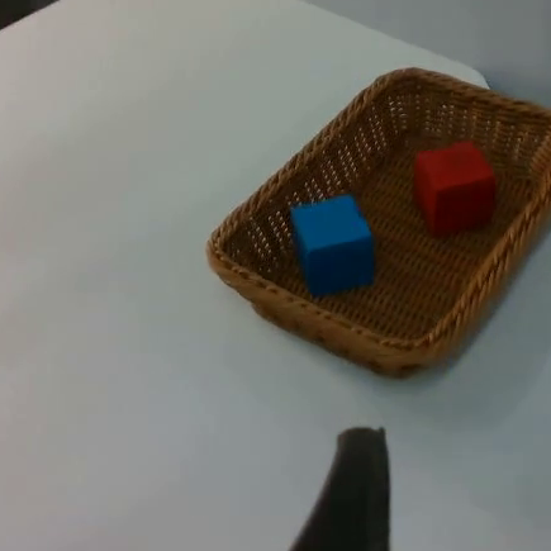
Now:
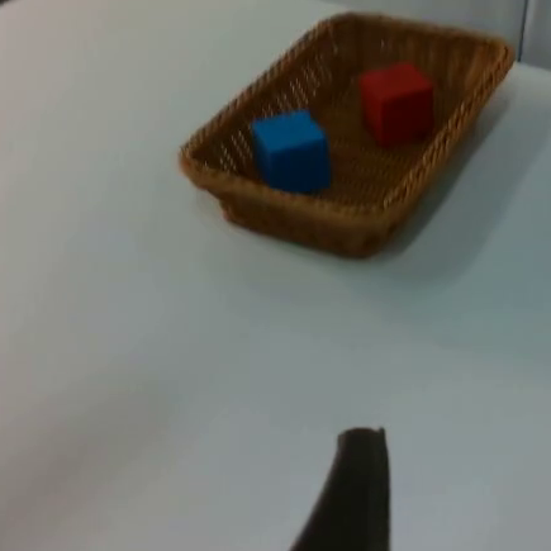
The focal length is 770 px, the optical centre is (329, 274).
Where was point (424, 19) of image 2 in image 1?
[494, 68]
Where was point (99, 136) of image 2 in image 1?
[129, 186]
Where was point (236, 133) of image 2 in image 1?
[274, 214]
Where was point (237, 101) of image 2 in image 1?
[278, 177]
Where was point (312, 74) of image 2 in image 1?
[363, 138]
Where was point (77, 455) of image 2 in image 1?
out of view
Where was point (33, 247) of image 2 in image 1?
[47, 324]
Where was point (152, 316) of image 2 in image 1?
[165, 428]
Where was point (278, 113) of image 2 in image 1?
[322, 188]
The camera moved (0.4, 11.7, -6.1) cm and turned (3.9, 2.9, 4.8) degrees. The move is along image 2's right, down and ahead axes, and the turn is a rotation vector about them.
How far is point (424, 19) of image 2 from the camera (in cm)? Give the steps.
Same point in image 1: (494, 68)
Lens distortion: small
Corrected for the turn = (494, 68) rotated by (-3.9, -2.9, -4.8) degrees = (436, 114)
Shift in y = 114 - 19 = 95 px
Pixels from centre = 114 - 274 = -160 px
Depth = (focal length * move down - pixels from centre * move ahead) / shift = (770 * 11.7 - (-160) * (-6.1)) / 95 = (9009 - 976) / 95 = 8033 / 95 = 84.6 cm
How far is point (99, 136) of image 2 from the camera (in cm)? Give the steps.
Same point in image 1: (129, 186)
Lens distortion: small
Corrected for the turn = (129, 186) rotated by (-3.9, -2.9, -4.8) degrees = (83, 257)
Shift in y = 257 - 136 = 121 px
Pixels from centre = 257 - 274 = -17 px
Depth = (focal length * move down - pixels from centre * move ahead) / shift = (770 * 11.7 - (-17) * (-6.1)) / 121 = (9009 - 103.7) / 121 = 8905.3 / 121 = 73.6 cm
